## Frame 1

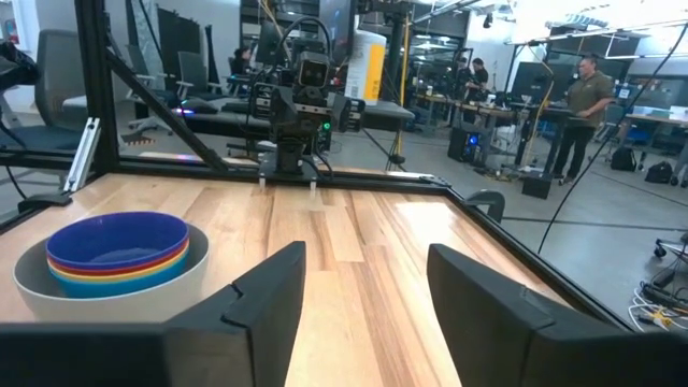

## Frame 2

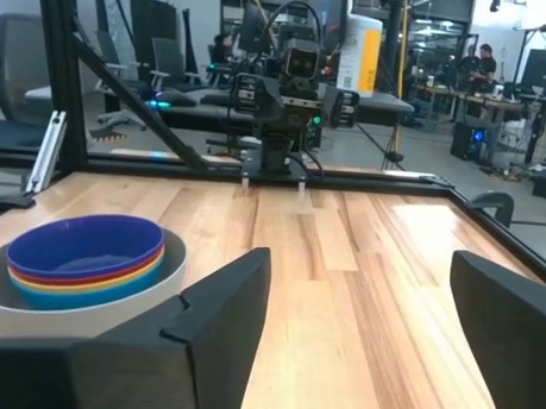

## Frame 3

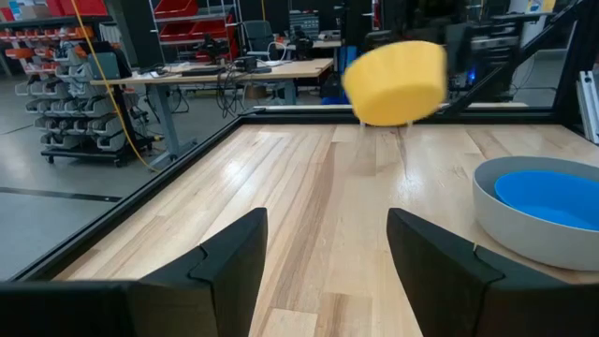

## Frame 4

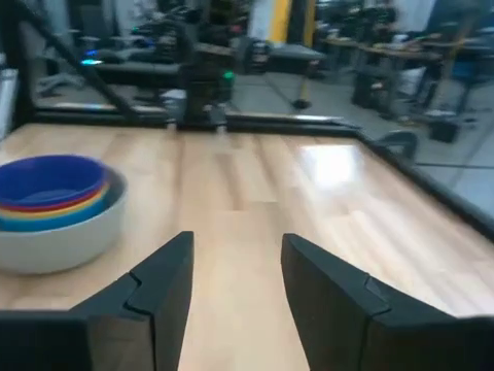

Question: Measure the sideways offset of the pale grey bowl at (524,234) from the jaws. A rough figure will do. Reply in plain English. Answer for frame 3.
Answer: Around 204mm right.

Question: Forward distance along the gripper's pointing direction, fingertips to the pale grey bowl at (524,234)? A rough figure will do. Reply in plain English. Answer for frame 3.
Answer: About 156mm along the axis.

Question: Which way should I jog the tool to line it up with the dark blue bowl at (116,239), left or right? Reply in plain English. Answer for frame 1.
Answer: Left for the dark blue bowl at (116,239).

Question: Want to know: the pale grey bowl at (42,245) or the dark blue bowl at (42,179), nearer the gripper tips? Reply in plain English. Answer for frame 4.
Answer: The pale grey bowl.

